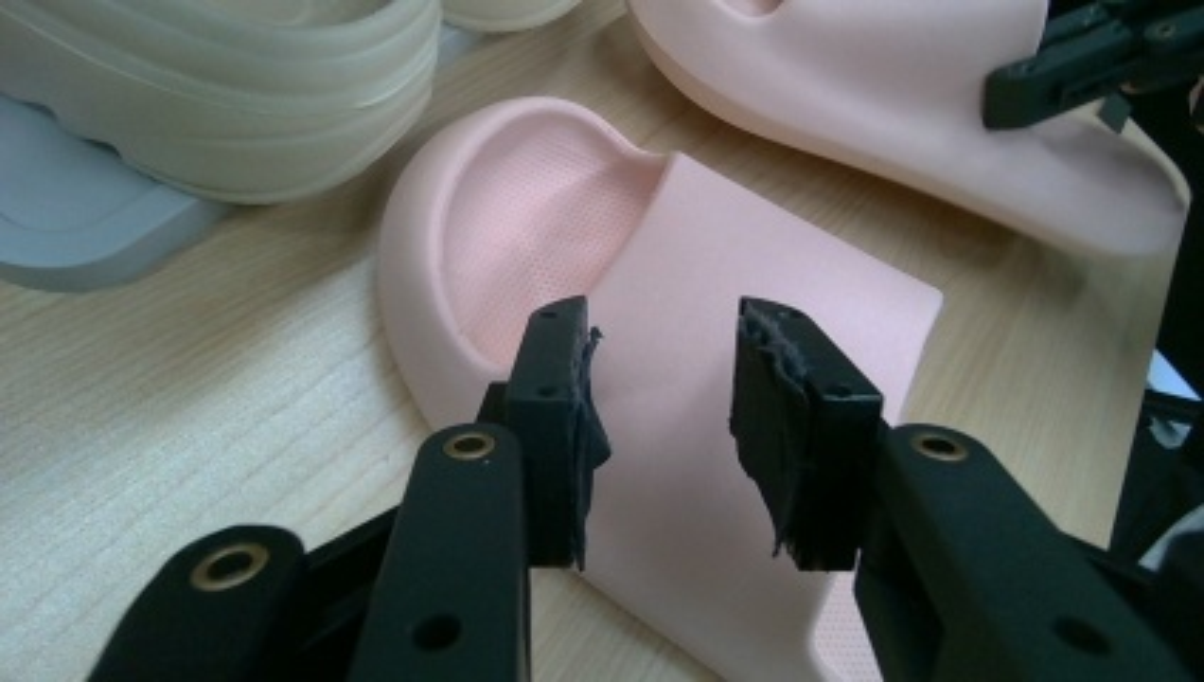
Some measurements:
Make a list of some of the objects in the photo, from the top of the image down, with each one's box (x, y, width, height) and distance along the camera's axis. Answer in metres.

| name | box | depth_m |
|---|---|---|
| pink slide sandal | [628, 0, 559, 256] | 0.227 |
| pink slide sandal | [378, 97, 562, 582] | 0.174 |

